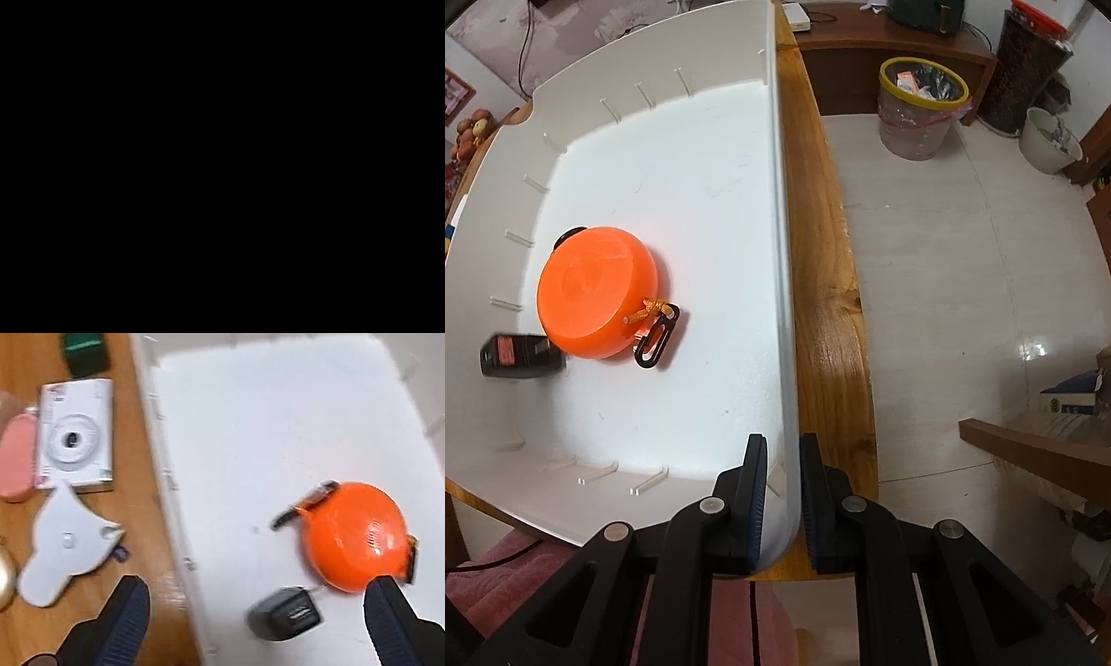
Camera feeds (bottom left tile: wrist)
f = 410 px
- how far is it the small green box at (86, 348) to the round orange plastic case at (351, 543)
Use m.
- 0.245 m
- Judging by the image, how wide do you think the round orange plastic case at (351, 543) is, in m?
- 0.080 m
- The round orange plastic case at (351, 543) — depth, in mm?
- 253 mm
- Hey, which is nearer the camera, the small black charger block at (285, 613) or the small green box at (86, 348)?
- the small black charger block
